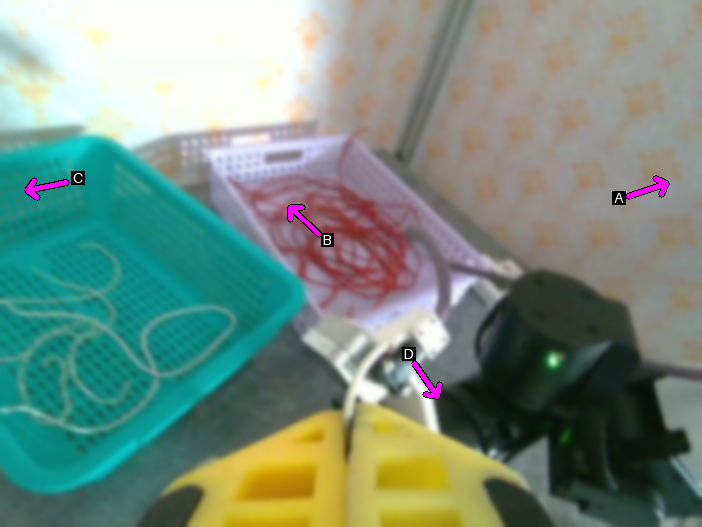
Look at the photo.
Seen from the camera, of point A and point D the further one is point A.
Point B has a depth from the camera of 685 millimeters.
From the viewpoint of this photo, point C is 490 millimeters away.
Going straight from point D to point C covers 493 millimeters.
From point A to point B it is 533 millimeters.
